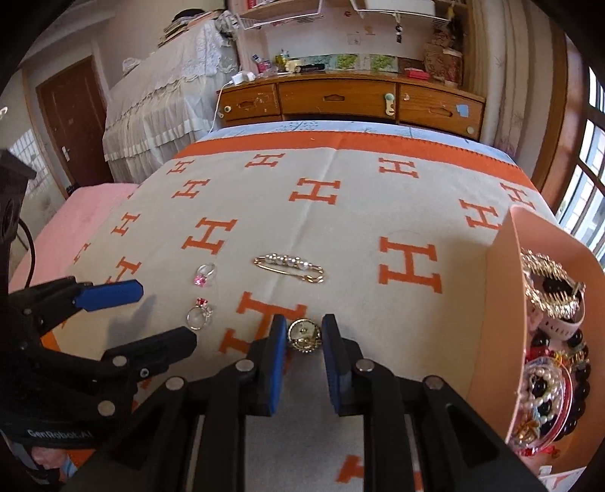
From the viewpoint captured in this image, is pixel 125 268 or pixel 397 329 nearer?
pixel 397 329

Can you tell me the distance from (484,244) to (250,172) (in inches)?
10.58

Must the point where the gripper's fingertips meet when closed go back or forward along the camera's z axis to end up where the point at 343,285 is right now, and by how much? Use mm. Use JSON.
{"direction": "forward", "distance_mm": 19}

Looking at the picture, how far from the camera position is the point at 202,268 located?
173 mm

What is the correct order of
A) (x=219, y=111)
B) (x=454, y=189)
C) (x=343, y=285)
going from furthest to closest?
(x=219, y=111)
(x=454, y=189)
(x=343, y=285)

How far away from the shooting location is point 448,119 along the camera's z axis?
0.603m

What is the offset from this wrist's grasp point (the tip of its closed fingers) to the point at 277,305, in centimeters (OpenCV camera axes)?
(-1.7, -0.8, 1.4)

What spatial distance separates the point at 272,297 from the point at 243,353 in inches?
1.63

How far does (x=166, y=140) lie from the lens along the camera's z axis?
1.060 metres

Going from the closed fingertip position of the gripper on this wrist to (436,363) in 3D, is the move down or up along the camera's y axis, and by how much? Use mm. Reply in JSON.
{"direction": "down", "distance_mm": 21}

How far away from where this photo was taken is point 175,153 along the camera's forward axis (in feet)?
3.683

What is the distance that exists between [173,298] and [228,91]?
3.629ft

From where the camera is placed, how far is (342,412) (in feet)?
0.217

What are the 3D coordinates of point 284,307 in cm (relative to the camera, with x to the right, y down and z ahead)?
(-1.2, 2.9, 14.2)

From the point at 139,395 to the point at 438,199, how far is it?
0.301 m

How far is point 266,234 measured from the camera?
0.622 ft

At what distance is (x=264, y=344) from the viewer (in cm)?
9.6

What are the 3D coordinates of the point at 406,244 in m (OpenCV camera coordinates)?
(0.078, -0.012, 0.163)

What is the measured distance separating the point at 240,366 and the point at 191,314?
87 millimetres

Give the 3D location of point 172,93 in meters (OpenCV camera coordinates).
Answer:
(-0.725, -0.927, 0.872)

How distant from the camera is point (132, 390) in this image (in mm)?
64

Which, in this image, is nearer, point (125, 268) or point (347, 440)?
point (347, 440)

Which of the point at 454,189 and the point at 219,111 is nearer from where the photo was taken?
the point at 454,189

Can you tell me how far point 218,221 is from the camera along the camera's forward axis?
0.211 m

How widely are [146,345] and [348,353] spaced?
9.3 cm

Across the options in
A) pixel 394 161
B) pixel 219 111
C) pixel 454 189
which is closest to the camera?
pixel 454 189

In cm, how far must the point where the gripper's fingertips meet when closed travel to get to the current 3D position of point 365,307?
3.8
